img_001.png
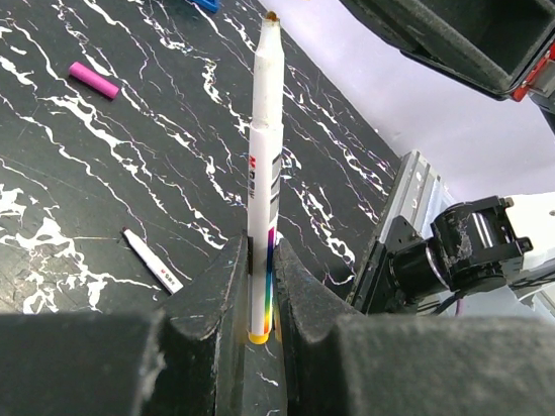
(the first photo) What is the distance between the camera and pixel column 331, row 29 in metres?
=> Around 0.637 m.
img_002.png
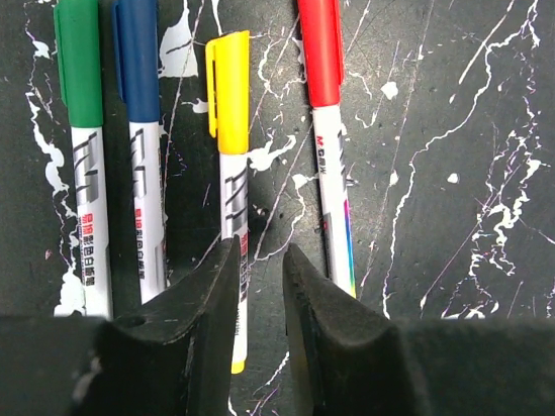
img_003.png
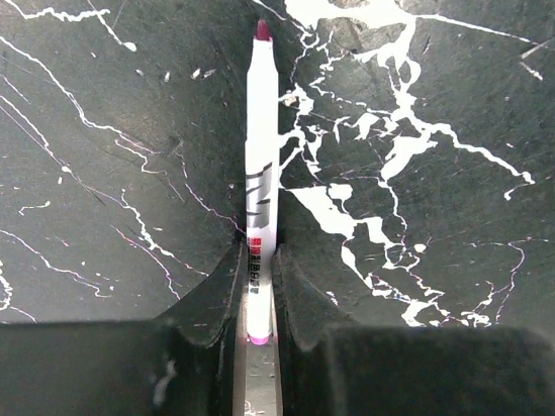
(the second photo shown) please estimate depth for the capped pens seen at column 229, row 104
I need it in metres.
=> Roughly 0.133 m from the viewpoint.
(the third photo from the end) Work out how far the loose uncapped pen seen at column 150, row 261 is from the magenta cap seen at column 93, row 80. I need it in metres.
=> approx 0.169 m
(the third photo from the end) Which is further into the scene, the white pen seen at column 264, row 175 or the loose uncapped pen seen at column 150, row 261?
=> The farther one is the loose uncapped pen.
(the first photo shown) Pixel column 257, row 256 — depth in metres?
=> Somewhere near 0.138 m.
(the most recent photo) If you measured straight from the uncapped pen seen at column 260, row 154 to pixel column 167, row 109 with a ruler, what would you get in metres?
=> roughly 0.029 m
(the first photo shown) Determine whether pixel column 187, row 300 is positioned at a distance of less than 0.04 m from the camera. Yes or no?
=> No.
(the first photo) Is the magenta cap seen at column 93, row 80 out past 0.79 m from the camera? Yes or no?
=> No.
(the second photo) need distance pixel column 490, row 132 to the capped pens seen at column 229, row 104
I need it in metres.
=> 0.109 m or so.
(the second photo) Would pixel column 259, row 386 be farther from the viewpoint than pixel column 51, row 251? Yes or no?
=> Yes.
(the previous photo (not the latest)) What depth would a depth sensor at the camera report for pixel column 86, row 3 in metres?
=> 0.118 m.
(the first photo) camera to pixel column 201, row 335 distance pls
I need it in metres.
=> Looks like 0.063 m.
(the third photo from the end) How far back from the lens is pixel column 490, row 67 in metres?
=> It's 0.114 m away.
